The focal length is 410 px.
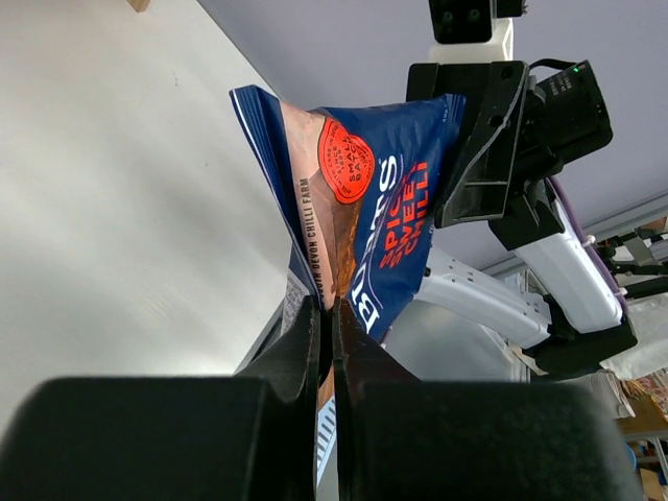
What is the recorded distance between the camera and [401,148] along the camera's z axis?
0.175 metres

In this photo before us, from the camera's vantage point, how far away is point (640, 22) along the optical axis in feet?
1.821

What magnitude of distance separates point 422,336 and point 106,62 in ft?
1.970

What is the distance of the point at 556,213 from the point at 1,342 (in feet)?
1.600

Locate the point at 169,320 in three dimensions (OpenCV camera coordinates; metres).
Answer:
(-0.165, 0.066, 0.402)

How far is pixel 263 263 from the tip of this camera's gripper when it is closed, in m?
0.380

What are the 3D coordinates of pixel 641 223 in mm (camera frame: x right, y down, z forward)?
(525, -52, 690)

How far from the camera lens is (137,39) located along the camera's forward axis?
52.4 cm

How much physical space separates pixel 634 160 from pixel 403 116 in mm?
670

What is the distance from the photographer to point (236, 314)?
460mm

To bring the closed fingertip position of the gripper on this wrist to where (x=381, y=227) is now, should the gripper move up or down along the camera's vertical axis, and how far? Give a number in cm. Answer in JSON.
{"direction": "up", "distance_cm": 3.1}

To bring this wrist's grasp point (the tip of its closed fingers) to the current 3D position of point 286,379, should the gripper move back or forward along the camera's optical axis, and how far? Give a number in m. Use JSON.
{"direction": "back", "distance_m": 0.073}

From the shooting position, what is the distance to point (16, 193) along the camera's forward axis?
1.154ft

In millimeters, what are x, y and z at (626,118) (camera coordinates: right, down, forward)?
(451, -211, 623)

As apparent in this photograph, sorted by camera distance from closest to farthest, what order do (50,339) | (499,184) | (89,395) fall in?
(89,395), (499,184), (50,339)

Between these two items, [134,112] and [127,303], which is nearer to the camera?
[127,303]

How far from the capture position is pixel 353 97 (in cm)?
72.7

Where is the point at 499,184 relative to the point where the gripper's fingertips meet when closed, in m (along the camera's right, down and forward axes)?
(0.110, -0.066, 0.119)

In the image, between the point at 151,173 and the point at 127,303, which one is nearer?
the point at 127,303

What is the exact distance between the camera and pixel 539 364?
0.525 metres

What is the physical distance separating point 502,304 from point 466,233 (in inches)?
13.87

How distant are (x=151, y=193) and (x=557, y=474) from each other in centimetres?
47.8

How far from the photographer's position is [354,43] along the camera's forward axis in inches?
26.40

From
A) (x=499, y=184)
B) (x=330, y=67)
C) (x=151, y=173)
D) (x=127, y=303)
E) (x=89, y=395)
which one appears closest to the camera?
(x=89, y=395)

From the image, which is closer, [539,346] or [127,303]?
[127,303]

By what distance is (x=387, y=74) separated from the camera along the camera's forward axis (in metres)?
0.684

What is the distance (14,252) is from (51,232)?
3.4cm
